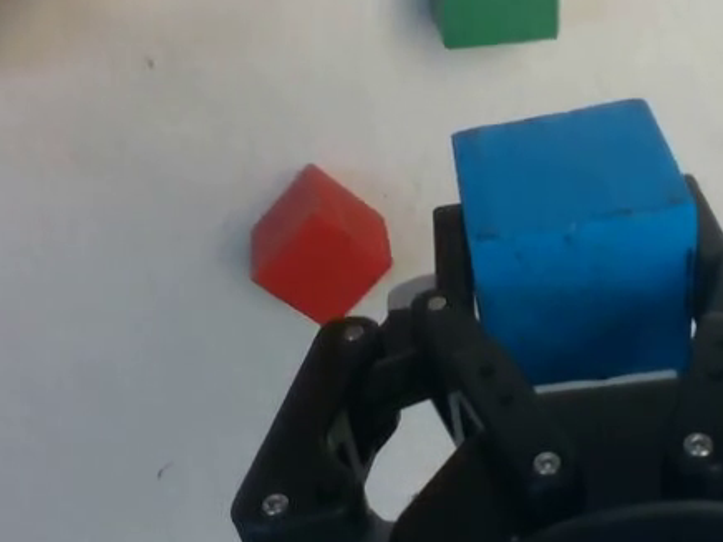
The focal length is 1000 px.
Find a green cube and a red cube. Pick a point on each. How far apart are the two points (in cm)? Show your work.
Green cube: at (486, 5), depth ≈ 41.4 cm
Red cube: at (320, 242), depth ≈ 46.9 cm
Offset across the image ≈ 11.6 cm
Depth offset = 46.9 - 41.4 = 5.5 cm
Distance = sqrt(offset across the image^2 + depth offset^2) = sqrt(11.6^2 + 5.5^2) = 12.8 cm
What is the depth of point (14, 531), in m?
0.616
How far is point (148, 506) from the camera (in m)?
0.618
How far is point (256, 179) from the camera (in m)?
0.499
